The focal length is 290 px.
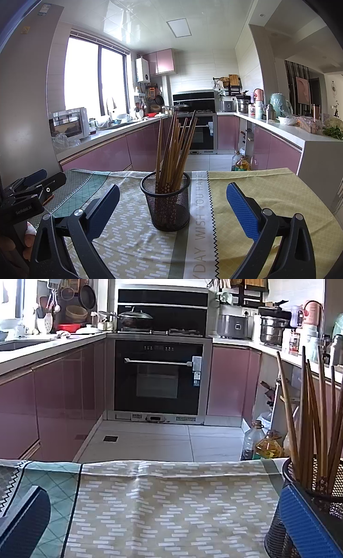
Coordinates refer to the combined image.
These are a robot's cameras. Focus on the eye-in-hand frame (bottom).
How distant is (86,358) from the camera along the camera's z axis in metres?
1.818

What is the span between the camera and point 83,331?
86.14 inches

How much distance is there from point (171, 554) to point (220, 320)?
2.667m

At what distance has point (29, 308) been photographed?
2008 mm

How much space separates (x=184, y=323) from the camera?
264.7cm

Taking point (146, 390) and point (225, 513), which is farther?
point (146, 390)

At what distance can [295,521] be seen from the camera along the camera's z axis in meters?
0.094

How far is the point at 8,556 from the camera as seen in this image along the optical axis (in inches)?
2.78

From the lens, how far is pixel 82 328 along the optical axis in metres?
2.274

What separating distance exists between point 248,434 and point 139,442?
0.831 meters

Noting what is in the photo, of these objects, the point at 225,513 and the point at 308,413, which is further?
the point at 225,513

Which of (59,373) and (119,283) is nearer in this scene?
(59,373)

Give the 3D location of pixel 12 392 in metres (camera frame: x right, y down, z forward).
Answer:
(-0.548, -0.086, 0.880)

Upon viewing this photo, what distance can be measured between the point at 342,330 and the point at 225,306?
1.452 m

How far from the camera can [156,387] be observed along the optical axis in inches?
97.57

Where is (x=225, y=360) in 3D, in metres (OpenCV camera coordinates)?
(0.467, -0.499, 2.389)

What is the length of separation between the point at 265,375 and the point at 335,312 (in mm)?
716
